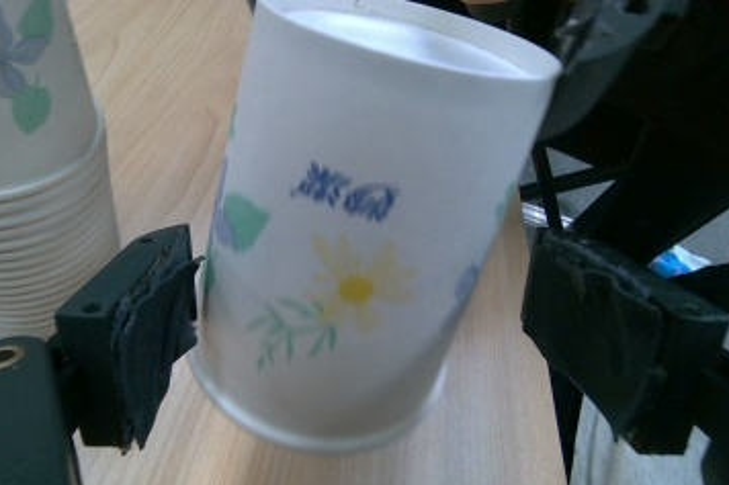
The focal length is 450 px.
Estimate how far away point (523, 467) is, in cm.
21.7
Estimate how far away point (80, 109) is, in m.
0.139
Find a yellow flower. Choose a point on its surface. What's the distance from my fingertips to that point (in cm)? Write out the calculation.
Where the fingertips would meet: at (353, 275), depth ≈ 11.4 cm
Yellow flower: at (359, 281), depth ≈ 8.9 cm
Ahead = object depth - fingertip depth = 8.9 - 11.4 = -2.5 cm
Right of the fingertips ≈ -0.1 cm
Down from the fingertips ≈ 0.0 cm
Straight-line distance = √(ahead² + right² + down²) = √((-2.5)² + (-0.1)² + 0.0²) = 2.5 cm
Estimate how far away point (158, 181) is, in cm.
27.4
